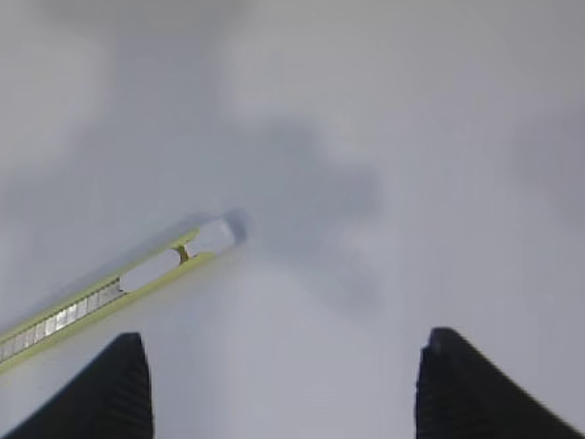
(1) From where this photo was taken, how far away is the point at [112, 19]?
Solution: About 29.8 cm.
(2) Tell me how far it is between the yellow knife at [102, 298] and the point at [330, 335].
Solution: Somewhere around 10.0 cm.
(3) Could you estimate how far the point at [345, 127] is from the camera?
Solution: Roughly 29.4 cm from the viewpoint.
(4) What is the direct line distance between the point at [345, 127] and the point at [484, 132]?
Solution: approx 6.3 cm
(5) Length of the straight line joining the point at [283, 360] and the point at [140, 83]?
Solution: My estimate is 14.1 cm.
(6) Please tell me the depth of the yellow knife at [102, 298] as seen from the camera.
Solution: The depth is 27.7 cm.
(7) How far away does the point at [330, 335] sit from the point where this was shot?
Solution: Roughly 28.5 cm from the viewpoint.
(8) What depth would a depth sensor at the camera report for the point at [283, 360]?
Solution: Roughly 28.4 cm from the viewpoint.
